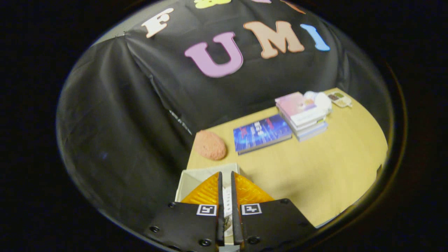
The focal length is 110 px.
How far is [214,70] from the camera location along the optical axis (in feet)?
1.956

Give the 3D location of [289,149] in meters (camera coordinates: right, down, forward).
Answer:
(0.263, 0.089, 0.421)

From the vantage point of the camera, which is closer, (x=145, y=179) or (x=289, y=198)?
(x=289, y=198)

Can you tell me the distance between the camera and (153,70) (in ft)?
1.824

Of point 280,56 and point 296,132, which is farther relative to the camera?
point 280,56

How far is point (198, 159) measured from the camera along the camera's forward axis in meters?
0.606

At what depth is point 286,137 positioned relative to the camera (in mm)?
454

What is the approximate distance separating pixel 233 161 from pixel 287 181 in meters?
0.260

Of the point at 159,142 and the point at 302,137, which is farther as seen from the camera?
the point at 159,142

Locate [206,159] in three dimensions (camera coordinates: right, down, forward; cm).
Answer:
(-10.3, 17.7, 57.6)

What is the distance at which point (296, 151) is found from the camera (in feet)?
1.300

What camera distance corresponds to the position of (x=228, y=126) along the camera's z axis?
724 millimetres

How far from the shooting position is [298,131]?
15.73 inches

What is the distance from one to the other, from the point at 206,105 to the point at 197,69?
28.9 cm

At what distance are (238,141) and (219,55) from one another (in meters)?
0.564

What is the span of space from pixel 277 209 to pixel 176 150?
29.95 inches

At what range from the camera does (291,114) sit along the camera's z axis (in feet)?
1.429

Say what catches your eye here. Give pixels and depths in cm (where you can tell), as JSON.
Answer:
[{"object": "cloth wall", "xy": [123, 122]}, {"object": "blue book", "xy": [261, 134], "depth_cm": 50.7}, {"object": "wooden table", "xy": [315, 164], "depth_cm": 31.4}]
